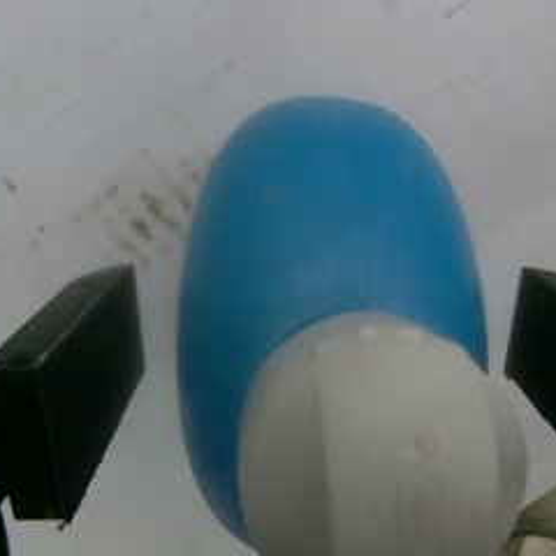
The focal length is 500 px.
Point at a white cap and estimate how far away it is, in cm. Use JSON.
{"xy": [383, 466], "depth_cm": 4.7}
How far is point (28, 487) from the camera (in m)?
0.073
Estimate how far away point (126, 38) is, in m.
0.220
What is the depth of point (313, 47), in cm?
22.7
